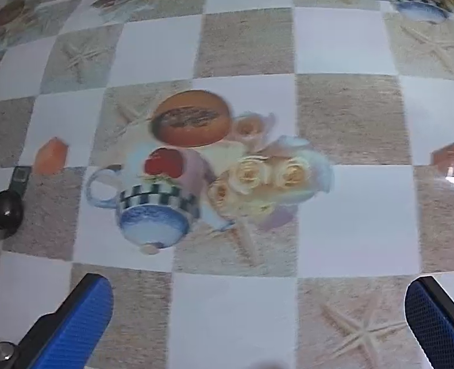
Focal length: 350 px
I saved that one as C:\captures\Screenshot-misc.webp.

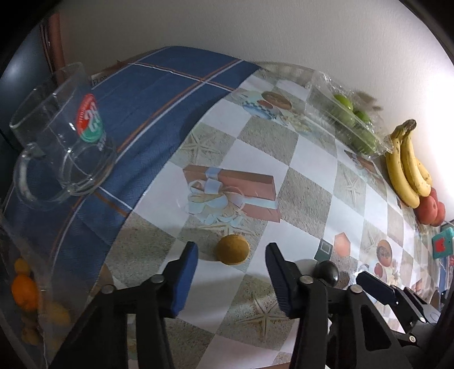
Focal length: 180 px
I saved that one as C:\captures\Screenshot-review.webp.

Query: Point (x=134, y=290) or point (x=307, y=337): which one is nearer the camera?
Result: Of point (x=134, y=290) and point (x=307, y=337), the shallower in depth is point (x=307, y=337).
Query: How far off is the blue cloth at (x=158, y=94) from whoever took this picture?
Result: Measured from the camera, the blue cloth at (x=158, y=94) is 0.208 meters away.
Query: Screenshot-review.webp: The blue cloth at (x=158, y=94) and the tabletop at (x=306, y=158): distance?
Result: As the crow flies, the blue cloth at (x=158, y=94) to the tabletop at (x=306, y=158) is 0.226 meters.
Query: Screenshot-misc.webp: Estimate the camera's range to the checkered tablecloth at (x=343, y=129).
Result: The photo places the checkered tablecloth at (x=343, y=129) at a depth of 0.194 meters.
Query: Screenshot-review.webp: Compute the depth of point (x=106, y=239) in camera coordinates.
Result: From the lens, point (x=106, y=239) is about 0.126 meters away.
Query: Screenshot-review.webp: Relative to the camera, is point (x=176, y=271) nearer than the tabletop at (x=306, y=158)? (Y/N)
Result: Y
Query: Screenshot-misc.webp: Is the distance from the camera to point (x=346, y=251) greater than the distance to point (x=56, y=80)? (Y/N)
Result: N
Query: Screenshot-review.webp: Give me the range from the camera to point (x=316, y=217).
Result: From where the picture was taken, point (x=316, y=217) is about 0.172 meters away.
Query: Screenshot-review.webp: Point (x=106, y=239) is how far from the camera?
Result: Point (x=106, y=239) lies at roughly 0.126 meters from the camera.
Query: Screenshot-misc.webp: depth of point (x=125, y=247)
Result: The depth at point (x=125, y=247) is 0.195 meters.
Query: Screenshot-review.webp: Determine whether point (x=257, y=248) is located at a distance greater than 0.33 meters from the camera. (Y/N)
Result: N
